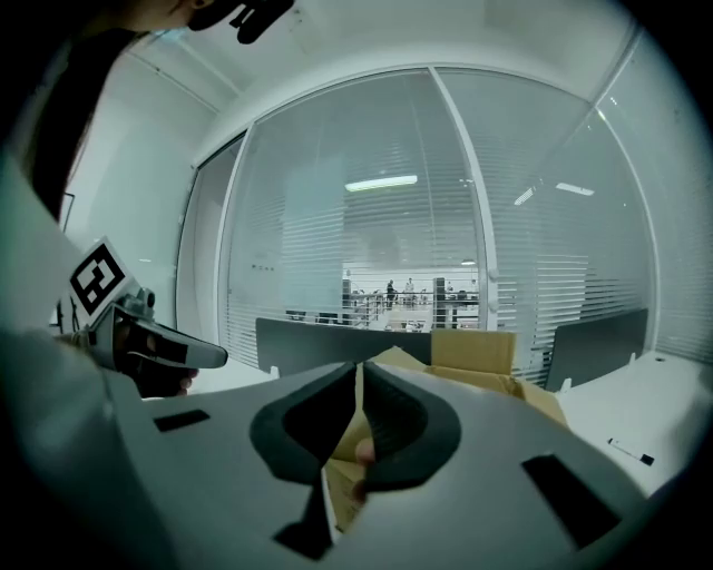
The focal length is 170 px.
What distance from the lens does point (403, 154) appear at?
56.1 centimetres

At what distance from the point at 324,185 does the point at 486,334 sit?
0.751 meters

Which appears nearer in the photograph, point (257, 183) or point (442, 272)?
point (442, 272)

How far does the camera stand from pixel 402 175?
56.0 centimetres

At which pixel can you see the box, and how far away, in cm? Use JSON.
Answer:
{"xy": [481, 353], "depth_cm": 26.9}

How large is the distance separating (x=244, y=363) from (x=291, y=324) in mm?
428

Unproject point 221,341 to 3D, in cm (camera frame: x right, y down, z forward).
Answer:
(-78.3, 35.5, 76.9)

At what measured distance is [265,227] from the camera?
0.744 meters

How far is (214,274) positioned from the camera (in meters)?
0.795

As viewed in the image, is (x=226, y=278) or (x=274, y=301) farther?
(x=226, y=278)

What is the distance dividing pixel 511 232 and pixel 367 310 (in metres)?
0.566

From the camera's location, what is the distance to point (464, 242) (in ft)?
1.616

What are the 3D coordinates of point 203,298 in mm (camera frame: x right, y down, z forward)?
(-1769, 225, 1506)

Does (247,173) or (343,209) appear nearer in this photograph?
(343,209)

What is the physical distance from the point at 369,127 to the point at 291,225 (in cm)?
58.1

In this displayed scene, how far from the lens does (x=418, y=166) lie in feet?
1.782

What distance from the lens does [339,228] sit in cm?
63.3

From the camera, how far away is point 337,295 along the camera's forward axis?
2.057 ft
